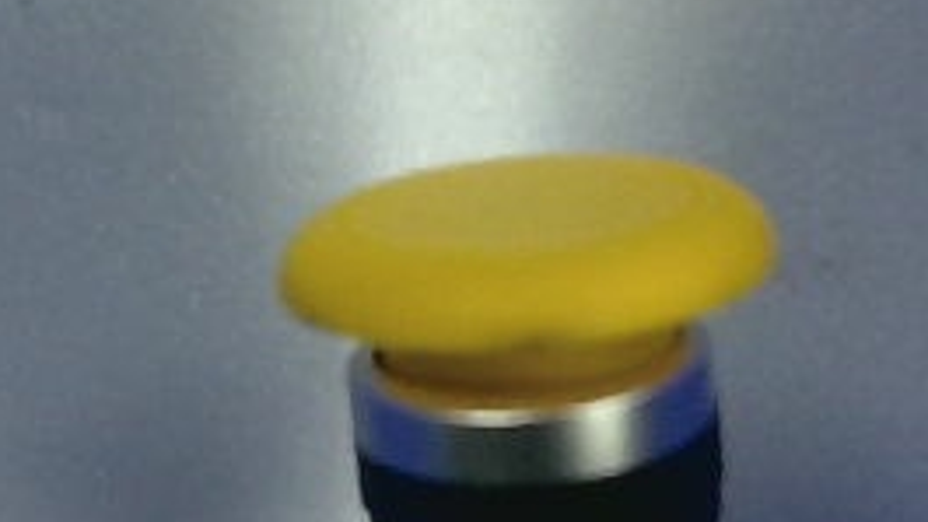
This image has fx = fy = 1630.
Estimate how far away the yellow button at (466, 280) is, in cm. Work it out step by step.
Actual size ≈ 4.0 cm
Opposite edges: (286, 297), (770, 253)
Apparent size = sqrt((770 - 286)^2 + (297 - 253)^2) = 486 px
Depth = focal length * actual size / apparent size = 1630 * 4.0 / 486 = 13.4 cm
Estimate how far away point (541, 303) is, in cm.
12.4
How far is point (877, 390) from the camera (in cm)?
19.2
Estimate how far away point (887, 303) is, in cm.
19.0
